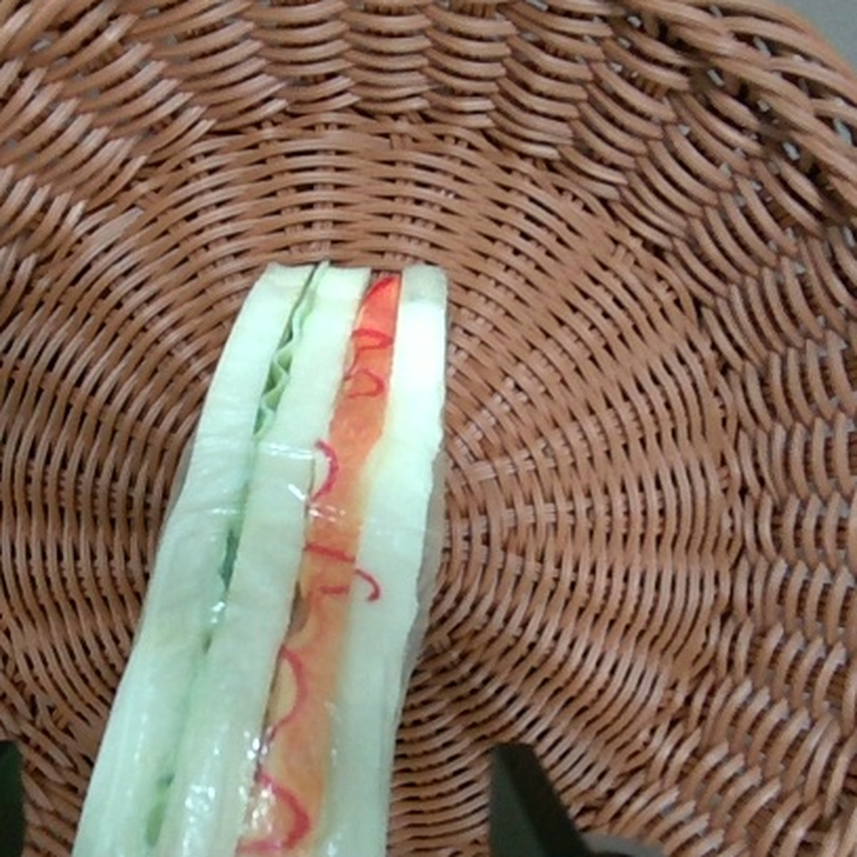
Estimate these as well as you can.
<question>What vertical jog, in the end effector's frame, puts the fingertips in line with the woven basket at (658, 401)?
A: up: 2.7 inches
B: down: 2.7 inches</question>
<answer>A</answer>
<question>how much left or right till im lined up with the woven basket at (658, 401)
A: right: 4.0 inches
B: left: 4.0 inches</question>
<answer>A</answer>
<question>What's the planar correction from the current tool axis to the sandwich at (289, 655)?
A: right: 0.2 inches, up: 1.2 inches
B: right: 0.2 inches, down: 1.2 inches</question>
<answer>A</answer>
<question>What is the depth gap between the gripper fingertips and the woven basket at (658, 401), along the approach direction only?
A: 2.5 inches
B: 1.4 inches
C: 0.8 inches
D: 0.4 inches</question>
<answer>A</answer>
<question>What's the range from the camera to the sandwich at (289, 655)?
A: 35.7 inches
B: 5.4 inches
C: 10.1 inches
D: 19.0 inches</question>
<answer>B</answer>
